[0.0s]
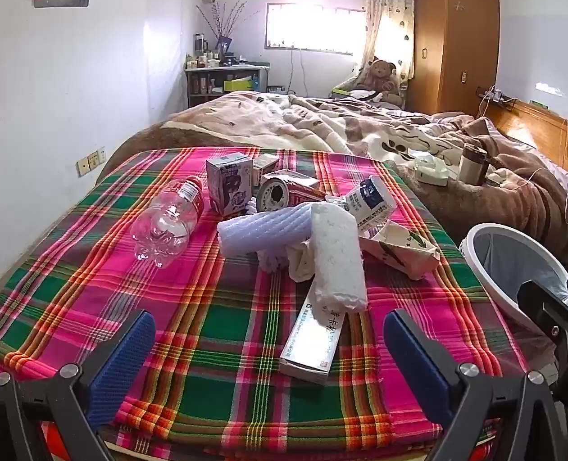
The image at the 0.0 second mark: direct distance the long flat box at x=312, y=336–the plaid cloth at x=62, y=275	27.5 centimeters
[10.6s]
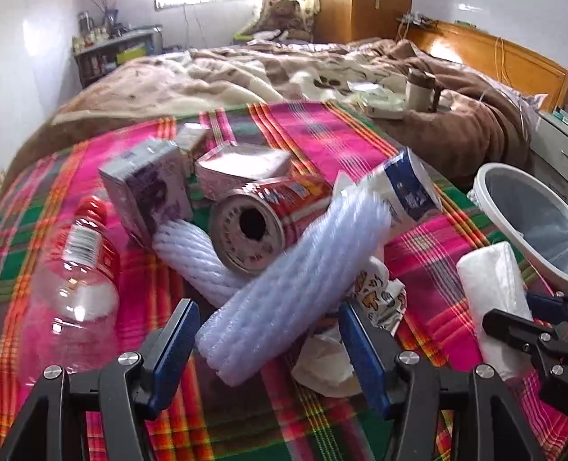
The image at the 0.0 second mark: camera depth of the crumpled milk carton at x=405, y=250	26.1 centimeters
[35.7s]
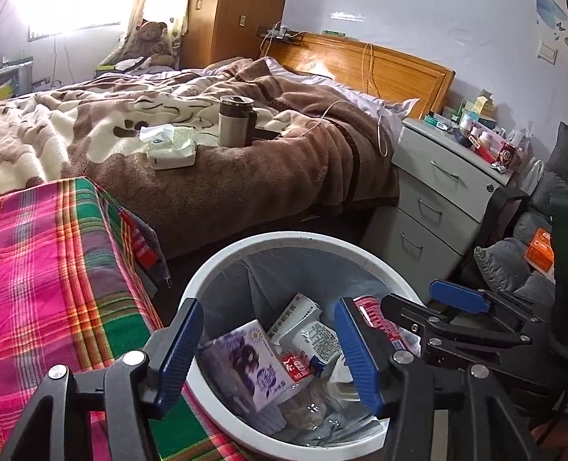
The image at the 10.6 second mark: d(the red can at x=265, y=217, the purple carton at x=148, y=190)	8.8 centimeters
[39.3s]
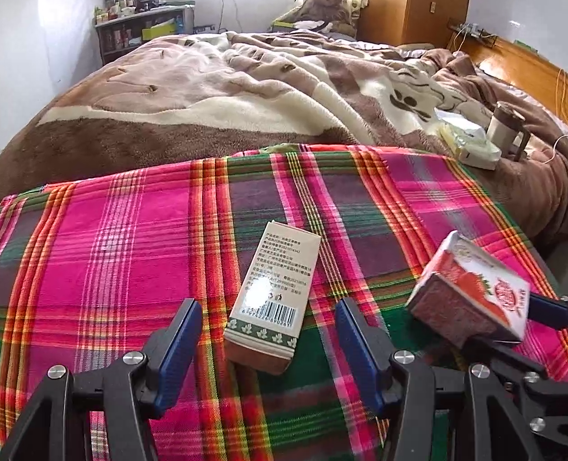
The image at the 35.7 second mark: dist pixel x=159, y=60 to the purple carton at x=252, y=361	246.2 centimeters
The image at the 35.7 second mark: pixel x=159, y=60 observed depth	184.7 centimeters
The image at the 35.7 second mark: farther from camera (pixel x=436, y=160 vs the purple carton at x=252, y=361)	Pixel x=436, y=160
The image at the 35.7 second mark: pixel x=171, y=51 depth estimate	194.8 centimeters
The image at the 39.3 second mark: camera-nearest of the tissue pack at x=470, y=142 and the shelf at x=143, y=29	The tissue pack
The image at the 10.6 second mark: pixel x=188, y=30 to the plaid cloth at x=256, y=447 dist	277.5 centimeters
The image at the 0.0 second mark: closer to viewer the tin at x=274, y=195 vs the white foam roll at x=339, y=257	The white foam roll
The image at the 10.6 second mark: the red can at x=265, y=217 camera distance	13.3 centimeters
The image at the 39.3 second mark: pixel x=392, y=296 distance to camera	15.8 centimeters
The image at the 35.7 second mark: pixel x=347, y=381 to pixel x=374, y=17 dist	169.8 centimeters
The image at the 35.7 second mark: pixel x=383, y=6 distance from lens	108.8 centimeters
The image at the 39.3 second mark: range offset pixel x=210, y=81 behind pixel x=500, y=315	43.8 centimeters
